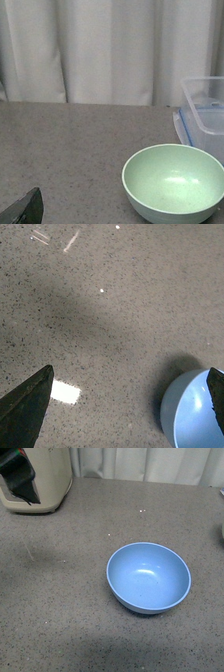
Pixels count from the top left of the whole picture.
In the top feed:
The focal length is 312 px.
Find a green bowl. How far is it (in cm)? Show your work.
Location: (175, 184)
Edges: (131, 157), (215, 211)
Span in pixels = sqrt((215 - 131)^2 + (211 - 157)^2) = 100 px
Physical span ≈ 13.1 cm
Distance = focal length * physical span / span in pixels = 312 * 13.1 / 100 = 40.9 cm
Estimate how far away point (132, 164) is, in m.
0.424
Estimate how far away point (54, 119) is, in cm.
63.3
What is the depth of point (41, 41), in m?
0.603
